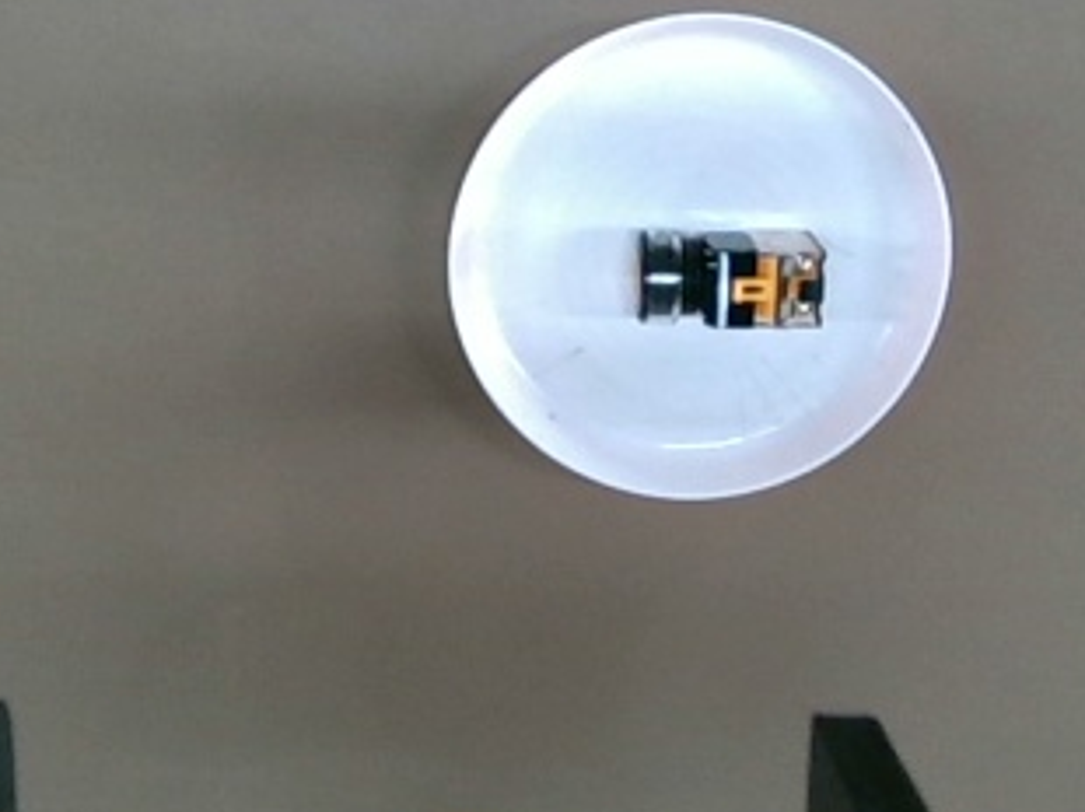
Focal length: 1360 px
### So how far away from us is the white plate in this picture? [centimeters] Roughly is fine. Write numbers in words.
Fifty centimetres.

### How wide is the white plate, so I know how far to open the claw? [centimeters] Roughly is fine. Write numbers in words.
Nineteen centimetres.

